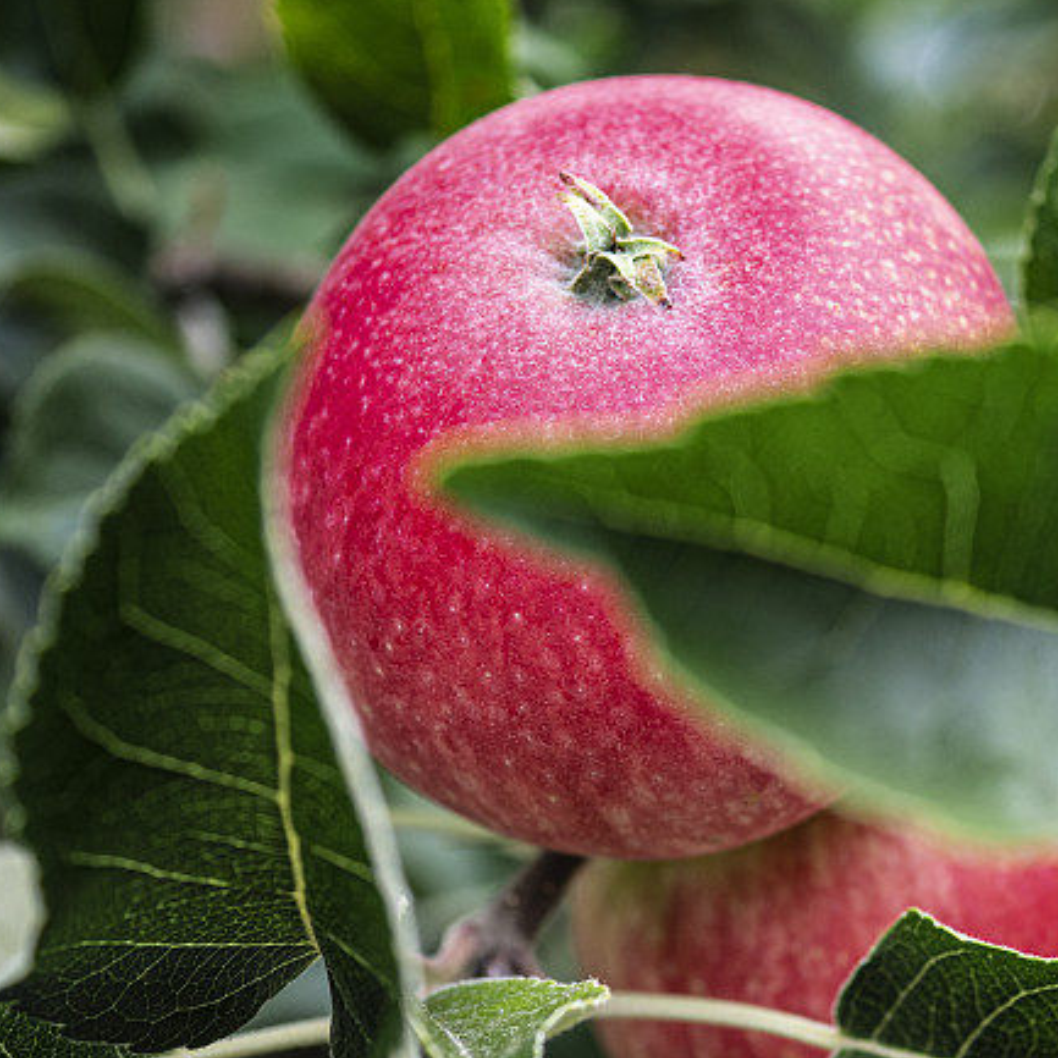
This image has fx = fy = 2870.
Which has the larger distance to the camera, the dark green leaf at 1007,717 or the ripe apple at 880,873?

The ripe apple.

Give me the depth of the thin twig at 507,924. A rough figure will do.

278 millimeters.

